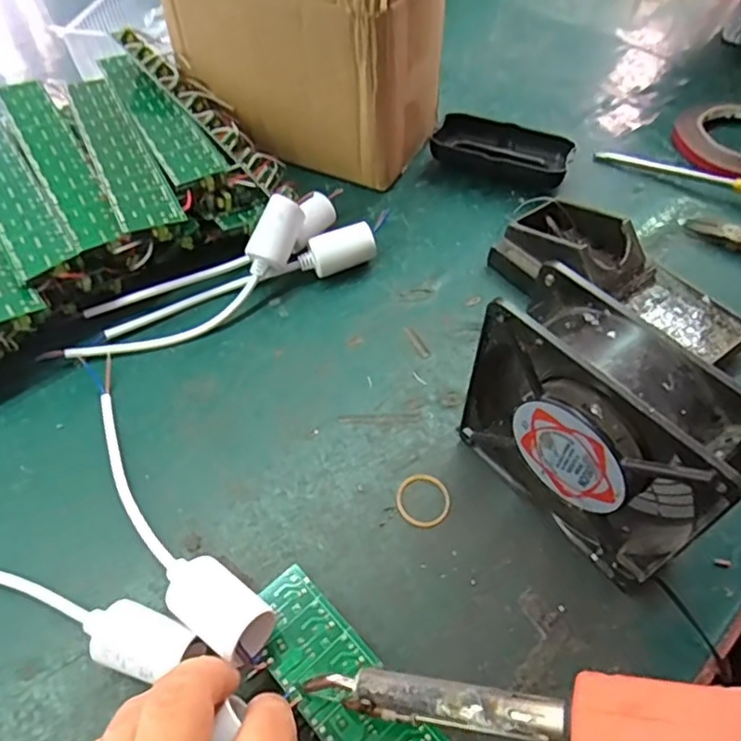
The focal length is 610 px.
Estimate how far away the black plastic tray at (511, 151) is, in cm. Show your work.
Opposite edges: (433, 134), (567, 168)
Real size ≈ 11.3 cm
Size in the image = √((567 - 433)² + (168 - 134)²) = 138 px
Distance = focal length · real size / size in the image = 610 · 11.3 / 138 = 49.9 cm
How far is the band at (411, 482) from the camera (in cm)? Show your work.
Opposite edges: (395, 501), (451, 501)
Real size ≈ 3.1 cm
Size in the image = 451 - 395 = 56 px
Distance = focal length · real size / size in the image = 610 · 3.1 / 56 = 33.8 cm
